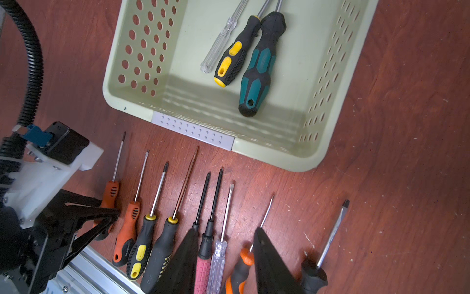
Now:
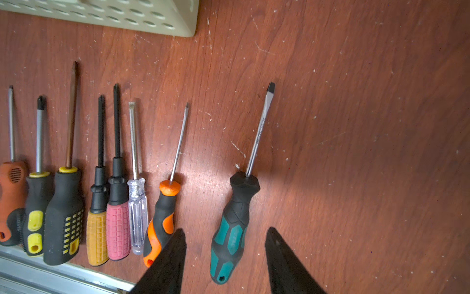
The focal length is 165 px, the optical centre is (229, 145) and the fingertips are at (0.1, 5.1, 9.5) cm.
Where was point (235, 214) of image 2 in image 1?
out of view
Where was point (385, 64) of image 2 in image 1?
[449, 206]
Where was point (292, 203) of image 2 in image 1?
out of view
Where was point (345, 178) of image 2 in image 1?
[407, 293]
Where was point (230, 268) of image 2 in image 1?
out of view
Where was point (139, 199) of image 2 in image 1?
[221, 259]
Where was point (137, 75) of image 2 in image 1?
[238, 165]
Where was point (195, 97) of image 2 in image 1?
[279, 191]
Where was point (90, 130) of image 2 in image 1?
[193, 193]
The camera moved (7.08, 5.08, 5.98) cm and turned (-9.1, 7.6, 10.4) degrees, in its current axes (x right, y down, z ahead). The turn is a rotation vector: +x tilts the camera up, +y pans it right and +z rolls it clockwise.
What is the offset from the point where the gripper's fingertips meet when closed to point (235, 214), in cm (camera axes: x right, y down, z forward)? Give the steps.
Same point in image 1: out of view, so can't triangulate
Depth ≈ 14.3 cm
Right of the camera ≈ 0.5 cm
Down from the camera ≈ 5.6 cm
Offset = (right, down, depth) - fingertips = (0.5, 5.6, 14.3) - (0.1, 5.1, 9.5) = (0.4, 0.5, 4.8) cm
Would closing now pinch that exact spot? no
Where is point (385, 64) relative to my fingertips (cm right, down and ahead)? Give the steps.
Same point in image 1: (449, 206)
Lens distortion: small, but non-square pixels can throw off triangulation
Depth ≈ 13.4 cm
Right of the camera ≈ 12.8 cm
Down from the camera ≈ -6.2 cm
Offset = (right, down, depth) - fingertips = (12.8, -6.2, 13.4) - (0.1, 5.1, 9.5) = (12.7, -11.3, 3.9) cm
Would closing now pinch that exact spot? no
